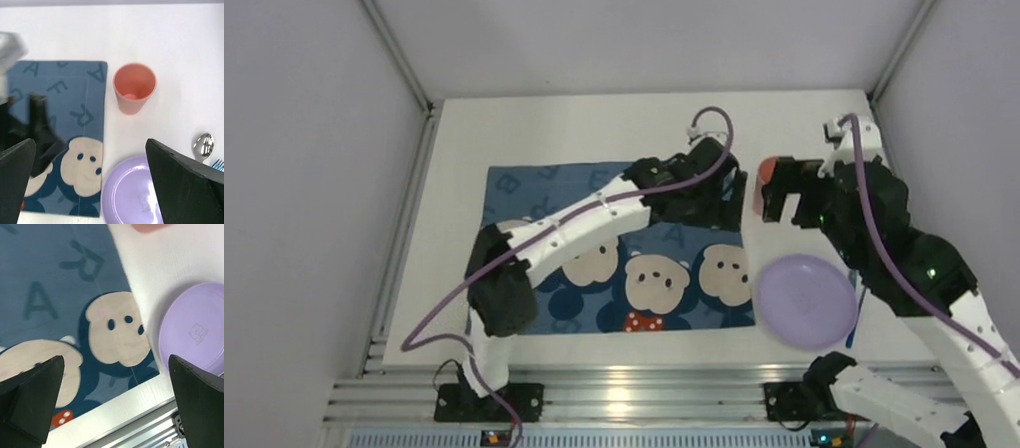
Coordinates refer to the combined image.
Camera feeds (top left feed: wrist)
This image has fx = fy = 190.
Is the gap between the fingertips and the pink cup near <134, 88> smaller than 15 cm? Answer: No
